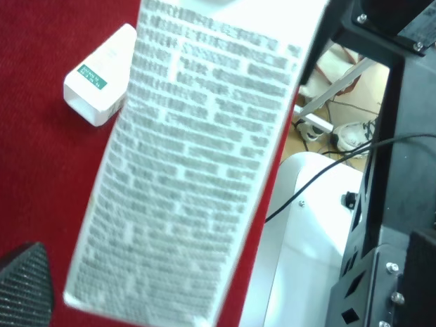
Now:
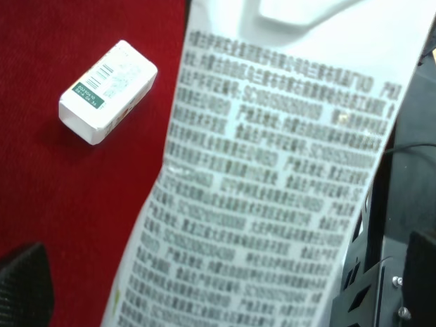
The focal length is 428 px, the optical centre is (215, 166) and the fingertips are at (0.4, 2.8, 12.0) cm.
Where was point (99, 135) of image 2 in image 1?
[102, 117]
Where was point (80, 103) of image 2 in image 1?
[84, 84]
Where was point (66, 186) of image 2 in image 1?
[69, 166]
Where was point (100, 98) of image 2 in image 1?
[103, 80]
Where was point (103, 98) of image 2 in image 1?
[106, 80]
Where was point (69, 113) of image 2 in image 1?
[73, 94]
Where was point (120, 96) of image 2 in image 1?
[122, 78]
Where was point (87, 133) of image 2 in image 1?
[90, 115]
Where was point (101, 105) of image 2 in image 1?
[104, 86]
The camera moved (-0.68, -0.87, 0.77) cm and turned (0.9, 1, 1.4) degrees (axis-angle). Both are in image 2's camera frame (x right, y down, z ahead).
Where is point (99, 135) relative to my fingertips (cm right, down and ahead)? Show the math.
In image 1: (102, 117)
Lens distortion: small
Corrected for the turn = (102, 117) rotated by (-0.9, -1, -1.4) degrees = (93, 126)
Parallax in y = 126 - 135 = -9 px, too small to triangulate
Estimated depth: about 36.0 cm
Right of the camera = (x - centre x) * depth / focal length = (99 - 215) * 36.0 / 428 = -9.8 cm
Down from the camera = (y - centre y) * depth / focal length = (135 - 166) * 36.0 / 428 = -2.6 cm
Offset = (right, down, depth) - fingertips = (-9.8, -2.6, 36.0) - (0.4, 2.8, 12.0) = (-10.2, -5.4, 24.0) cm
Between the fingers? no
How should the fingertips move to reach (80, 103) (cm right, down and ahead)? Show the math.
In image 1: (84, 84)
Lens distortion: small
Corrected for the turn = (84, 84) rotated by (-0.9, -1, -1.4) degrees = (74, 94)
Parallax in y = 94 - 103 = -9 px, too small to triangulate
Estimated depth: about 34.2 cm
Right of the camera = (x - centre x) * depth / focal length = (80 - 215) * 34.2 / 428 = -10.8 cm
Down from the camera = (y - centre y) * depth / focal length = (103 - 166) * 34.2 / 428 = -5.0 cm
Offset = (right, down, depth) - fingertips = (-10.8, -5.0, 34.2) - (0.4, 2.8, 12.0) = (-11.2, -7.8, 22.2) cm
Between the fingers? no
